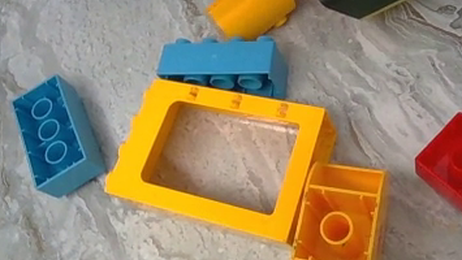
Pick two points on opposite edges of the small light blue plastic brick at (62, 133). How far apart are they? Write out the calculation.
Actual span ≈ 3.6 cm
Endpoints: (25, 146), (89, 125)
Span in pixels = sqrt((89 - 25)^2 + (146 - 125)^2) = 67 px
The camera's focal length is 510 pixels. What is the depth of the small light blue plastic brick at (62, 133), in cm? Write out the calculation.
Distance from the camera = focal length * actual span / span in pixels = 510 * 3.6 / 67 = 27.4 cm
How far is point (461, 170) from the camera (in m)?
0.22
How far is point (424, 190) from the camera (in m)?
0.24
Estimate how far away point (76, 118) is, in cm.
28.3
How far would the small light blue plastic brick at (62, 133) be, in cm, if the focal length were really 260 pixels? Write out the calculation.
Distance from the camera = focal length * actual span / span in pixels = 260 * 3.6 / 67 = 14.0 cm
